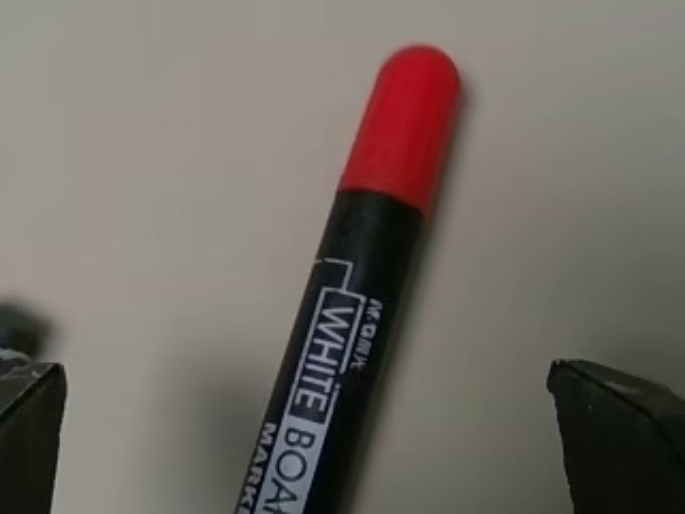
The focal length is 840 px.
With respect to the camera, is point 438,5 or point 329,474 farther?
point 438,5

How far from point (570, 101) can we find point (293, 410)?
79 mm

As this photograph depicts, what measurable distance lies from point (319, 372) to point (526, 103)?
2.61 inches

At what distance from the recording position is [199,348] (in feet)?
0.52

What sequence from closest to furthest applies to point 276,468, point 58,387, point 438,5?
1. point 58,387
2. point 276,468
3. point 438,5

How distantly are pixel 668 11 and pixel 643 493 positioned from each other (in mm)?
109

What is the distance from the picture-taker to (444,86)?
6.41 inches

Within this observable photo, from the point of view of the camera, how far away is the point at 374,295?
0.15m

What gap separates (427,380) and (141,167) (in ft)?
0.23

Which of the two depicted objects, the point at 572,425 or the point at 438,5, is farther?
the point at 438,5

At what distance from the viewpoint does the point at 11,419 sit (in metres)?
0.10

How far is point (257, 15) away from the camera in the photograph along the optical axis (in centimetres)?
17.4

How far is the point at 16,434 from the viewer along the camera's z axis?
0.09 meters

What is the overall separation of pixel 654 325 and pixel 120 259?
100 millimetres

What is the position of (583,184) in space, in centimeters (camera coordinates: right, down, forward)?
(4.4, -1.3, 16.5)

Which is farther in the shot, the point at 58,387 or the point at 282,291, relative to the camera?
the point at 282,291

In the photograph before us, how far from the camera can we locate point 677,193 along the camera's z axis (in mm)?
164

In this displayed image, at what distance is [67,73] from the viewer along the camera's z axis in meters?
0.17

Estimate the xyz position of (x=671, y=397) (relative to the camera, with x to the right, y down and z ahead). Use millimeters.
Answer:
(39, 17, 105)

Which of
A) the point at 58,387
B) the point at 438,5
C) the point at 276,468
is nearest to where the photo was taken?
the point at 58,387

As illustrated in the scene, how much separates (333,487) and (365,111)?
70 mm

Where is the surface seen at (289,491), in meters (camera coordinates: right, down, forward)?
(-0.009, 0.040, 0.141)

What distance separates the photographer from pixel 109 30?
6.87 inches
